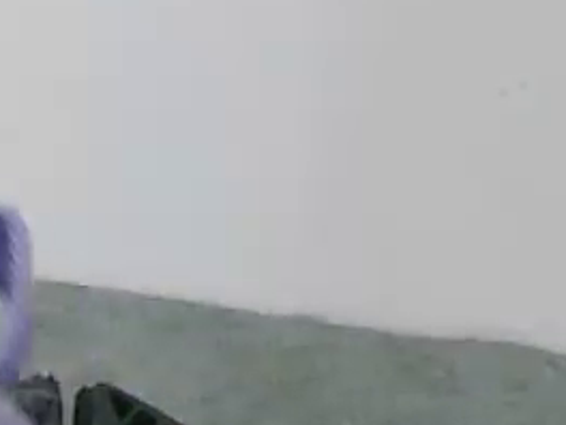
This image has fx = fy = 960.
Estimate how far from the lens point (477, 69) is. [cm] Answer: 45.8
Checking: how far is point (93, 378) from my camera right now, in cm? Answer: 43.0
Let me check the distance from point (213, 247) to point (462, 147). [cm] Answer: 13.2
depth from camera for point (211, 333)
[cm] Answer: 48.0
Estimate the camera's range to point (459, 192). [cm] Answer: 48.1
Checking: how far is point (213, 247) from my camera right now, in cm? Answer: 50.0
Point (93, 378) and point (459, 192): distance, in cm? Answer: 19.6
What's the depth of point (416, 54) in this frame, in cm? Answer: 45.6
